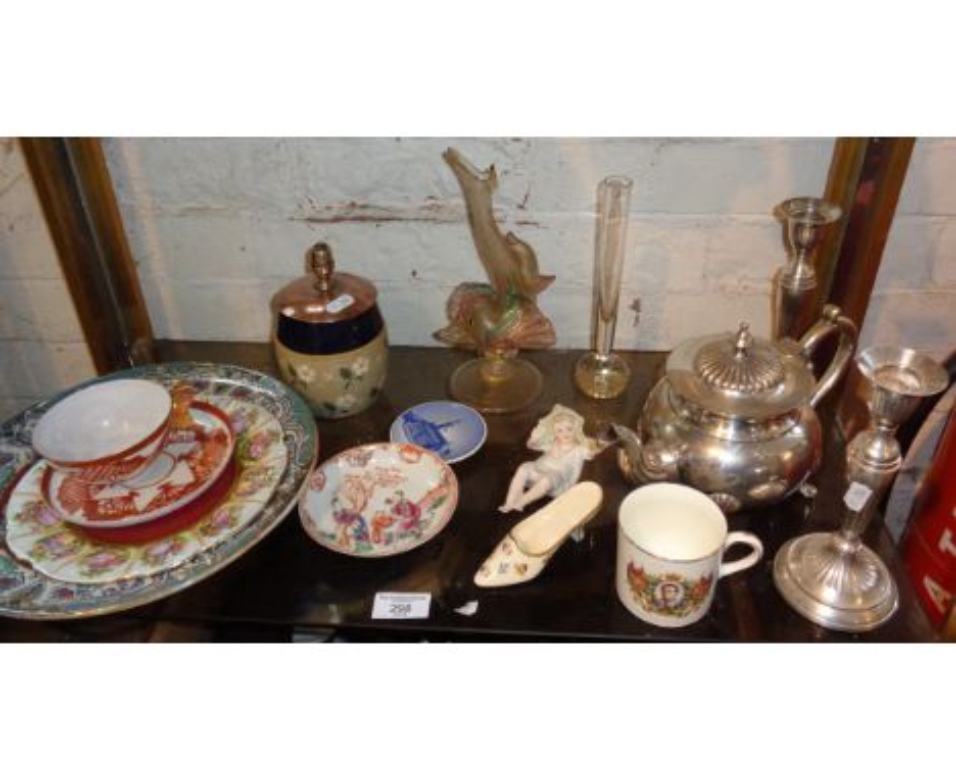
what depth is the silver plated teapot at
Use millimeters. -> approx. 919 mm
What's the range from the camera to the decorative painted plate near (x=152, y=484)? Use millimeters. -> approx. 949 mm
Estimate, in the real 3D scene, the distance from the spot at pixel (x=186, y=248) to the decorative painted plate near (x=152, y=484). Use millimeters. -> approx. 302 mm
